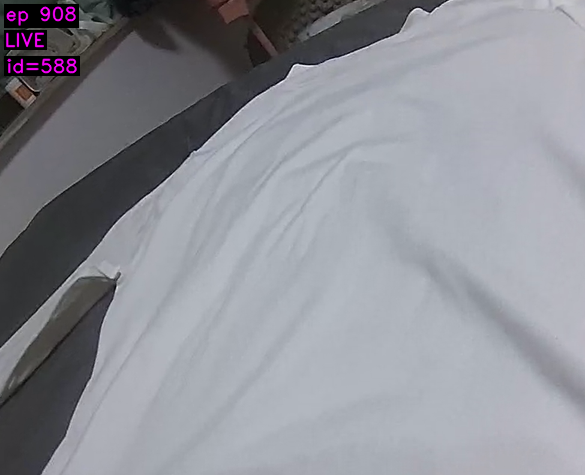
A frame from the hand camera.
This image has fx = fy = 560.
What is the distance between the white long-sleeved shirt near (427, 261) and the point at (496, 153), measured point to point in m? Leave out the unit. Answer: 0.082
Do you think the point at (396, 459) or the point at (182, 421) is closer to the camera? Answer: point at (396, 459)
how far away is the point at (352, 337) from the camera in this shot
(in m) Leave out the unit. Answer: 0.259
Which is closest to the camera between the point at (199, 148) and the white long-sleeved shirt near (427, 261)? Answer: white long-sleeved shirt near (427, 261)
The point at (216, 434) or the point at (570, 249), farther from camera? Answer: point at (216, 434)
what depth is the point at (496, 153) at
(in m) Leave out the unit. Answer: 0.296
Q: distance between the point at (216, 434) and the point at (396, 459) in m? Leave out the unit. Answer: 0.101
